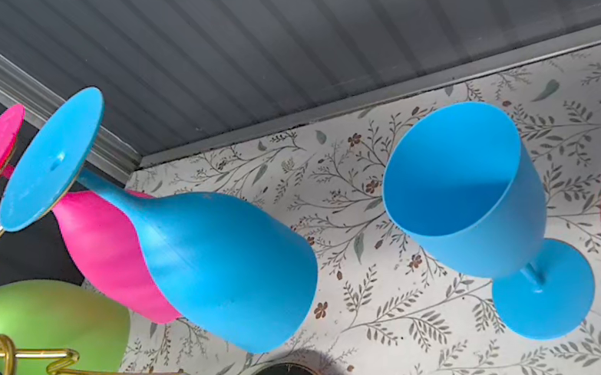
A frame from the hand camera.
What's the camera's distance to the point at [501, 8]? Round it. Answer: 0.50 m.
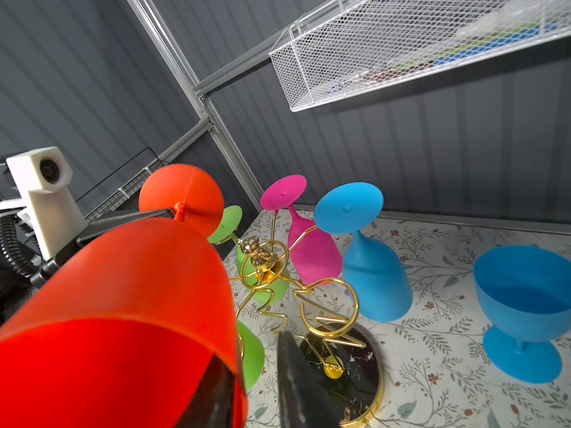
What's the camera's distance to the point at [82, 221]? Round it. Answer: 0.20 m.
